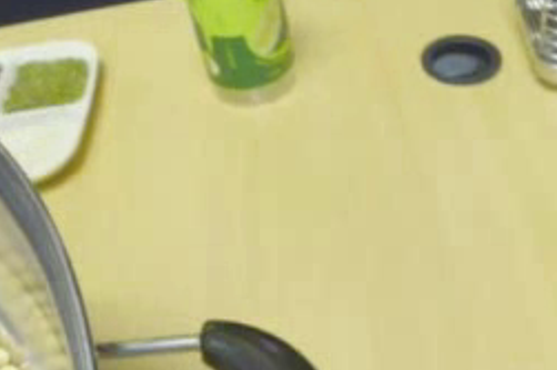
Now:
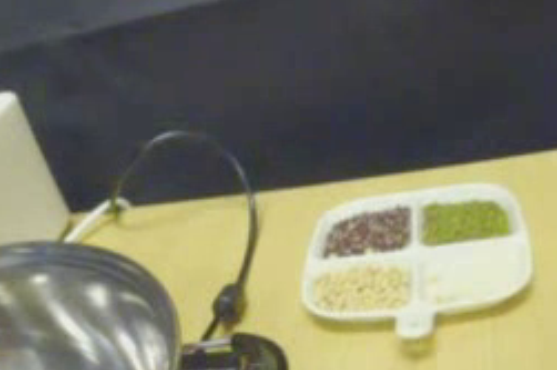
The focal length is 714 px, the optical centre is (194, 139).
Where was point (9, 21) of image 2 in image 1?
out of view
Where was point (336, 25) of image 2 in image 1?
out of view
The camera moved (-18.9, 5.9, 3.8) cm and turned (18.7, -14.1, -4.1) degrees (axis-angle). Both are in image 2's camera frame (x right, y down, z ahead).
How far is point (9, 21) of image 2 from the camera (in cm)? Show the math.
Match in image 1: out of view, so can't triangulate
Estimated depth ~ 80.0 cm
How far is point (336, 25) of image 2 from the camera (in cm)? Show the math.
Match in image 1: out of view, so can't triangulate
Estimated depth ~ 72.9 cm
